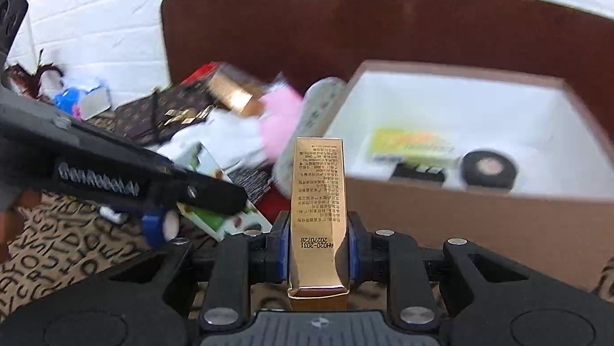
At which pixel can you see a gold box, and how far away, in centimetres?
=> (317, 202), 12.7 cm
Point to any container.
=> (489, 228)
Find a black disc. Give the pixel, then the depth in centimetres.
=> (489, 169), 39.1 cm
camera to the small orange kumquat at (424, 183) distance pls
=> I can't see the small orange kumquat here.
